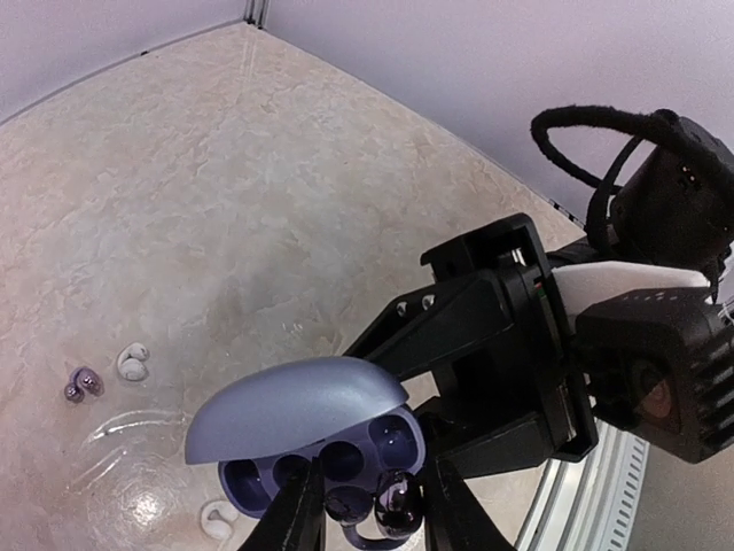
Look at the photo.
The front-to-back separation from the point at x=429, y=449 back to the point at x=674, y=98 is 28cm.
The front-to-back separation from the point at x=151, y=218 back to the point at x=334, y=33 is 29cm.
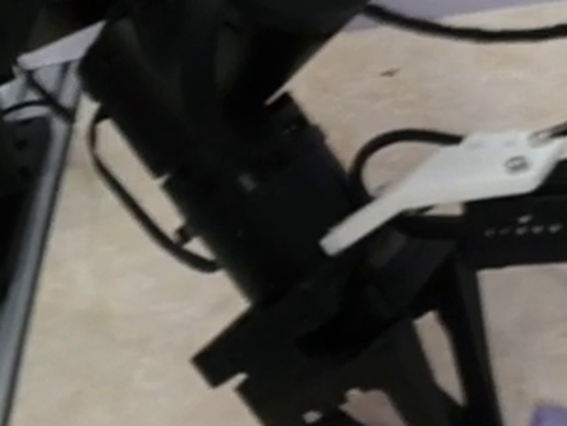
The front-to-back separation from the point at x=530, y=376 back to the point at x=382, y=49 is 32cm.
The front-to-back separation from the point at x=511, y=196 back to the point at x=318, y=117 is 35cm.
